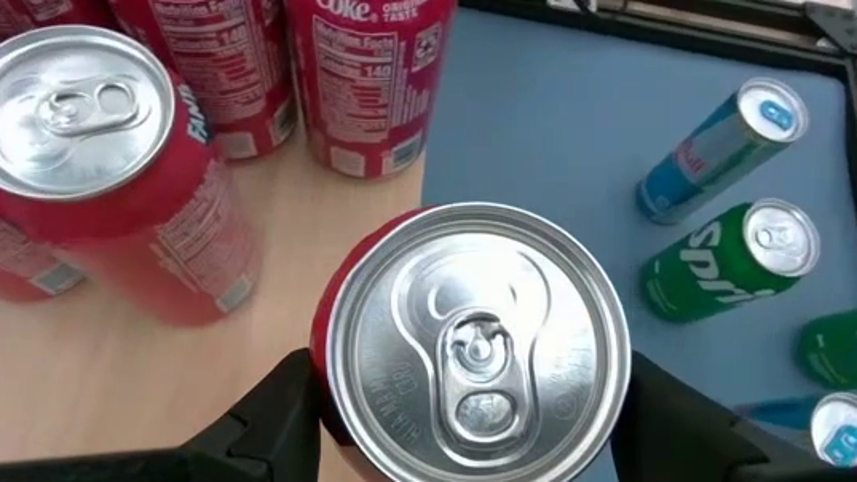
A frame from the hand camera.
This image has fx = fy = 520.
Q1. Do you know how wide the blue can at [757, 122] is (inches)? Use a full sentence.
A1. The width of the blue can at [757, 122] is 2.0 in.

